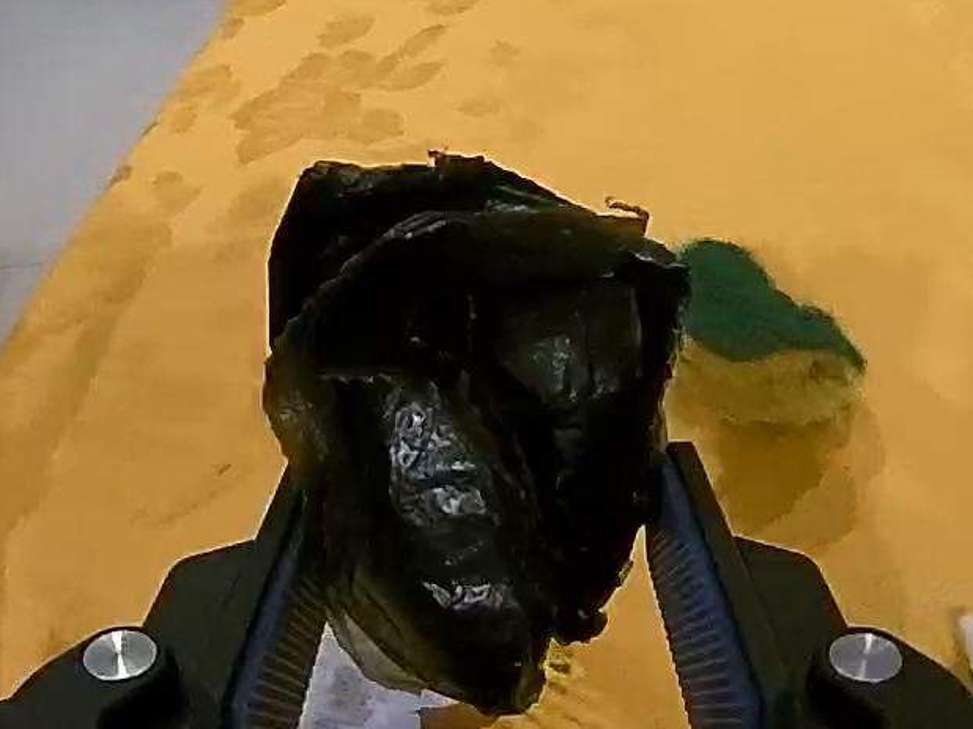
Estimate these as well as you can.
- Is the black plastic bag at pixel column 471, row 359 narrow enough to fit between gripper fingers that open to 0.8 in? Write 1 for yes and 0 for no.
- 0
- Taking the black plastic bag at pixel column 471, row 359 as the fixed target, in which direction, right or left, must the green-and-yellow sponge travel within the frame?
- Left.
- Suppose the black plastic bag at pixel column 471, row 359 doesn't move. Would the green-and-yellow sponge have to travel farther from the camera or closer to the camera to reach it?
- Closer.
